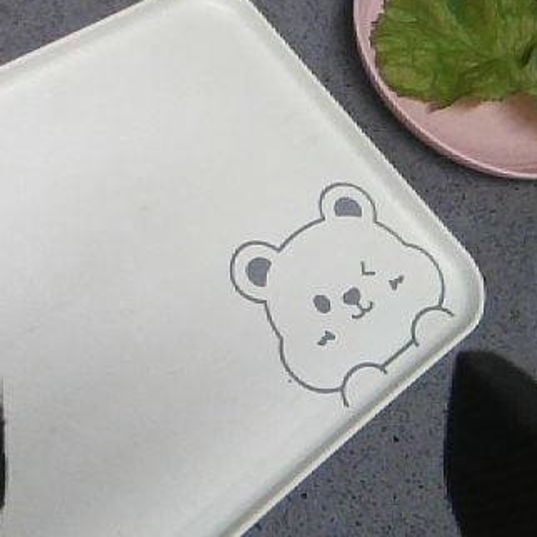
The Euclidean distance from the gripper fingertips to the tray at (137, 222) is 32.5 cm.
